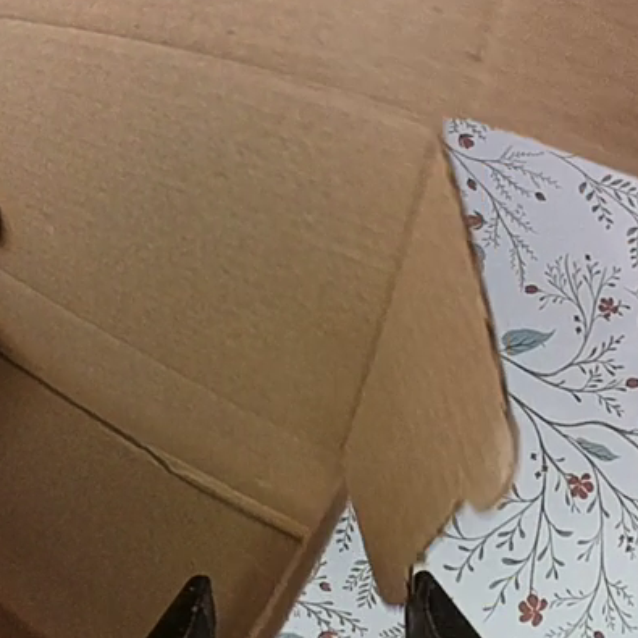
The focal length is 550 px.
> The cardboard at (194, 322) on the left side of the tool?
Yep.
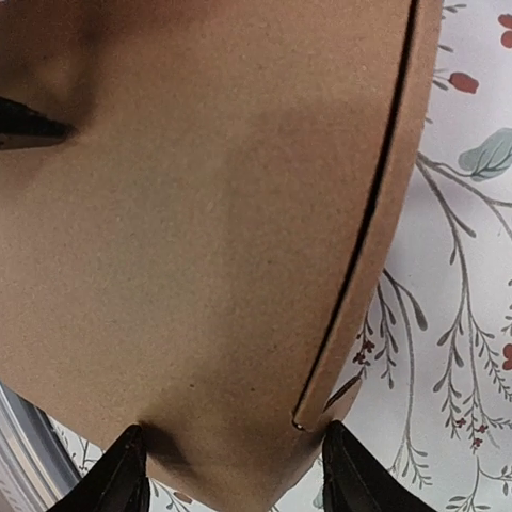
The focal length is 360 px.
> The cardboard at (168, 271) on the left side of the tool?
Yep.
